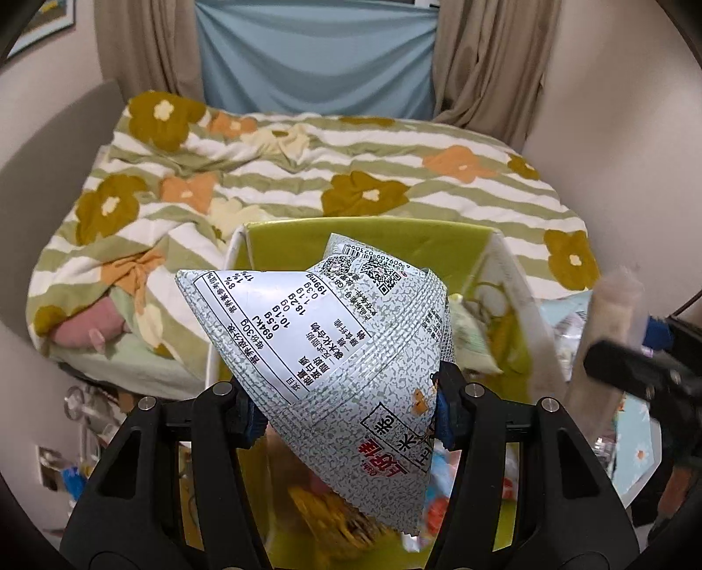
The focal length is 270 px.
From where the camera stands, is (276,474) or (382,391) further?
(276,474)

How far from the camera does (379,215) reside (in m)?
0.642

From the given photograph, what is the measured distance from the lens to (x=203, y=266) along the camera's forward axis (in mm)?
489

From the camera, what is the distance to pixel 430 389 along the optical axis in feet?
0.267

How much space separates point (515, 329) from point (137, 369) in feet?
2.307

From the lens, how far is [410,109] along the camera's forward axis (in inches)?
49.90

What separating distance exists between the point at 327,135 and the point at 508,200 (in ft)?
2.205

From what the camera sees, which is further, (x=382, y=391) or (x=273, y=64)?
(x=273, y=64)

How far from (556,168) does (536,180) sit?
0.259 meters

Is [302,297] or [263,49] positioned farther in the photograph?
[263,49]

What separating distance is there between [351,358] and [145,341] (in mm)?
568

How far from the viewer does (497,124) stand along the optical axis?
113.7 cm

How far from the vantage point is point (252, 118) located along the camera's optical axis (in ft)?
3.073

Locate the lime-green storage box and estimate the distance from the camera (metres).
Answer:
(373, 237), 0.244 metres

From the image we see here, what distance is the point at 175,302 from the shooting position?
44.4cm

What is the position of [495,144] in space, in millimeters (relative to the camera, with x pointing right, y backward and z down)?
(692, -1050, -591)

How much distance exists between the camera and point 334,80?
3.653 feet

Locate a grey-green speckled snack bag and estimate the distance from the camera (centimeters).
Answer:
(334, 333), 8.0 centimeters

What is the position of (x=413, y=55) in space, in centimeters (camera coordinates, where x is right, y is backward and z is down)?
(32.2, -100.8, -106.5)
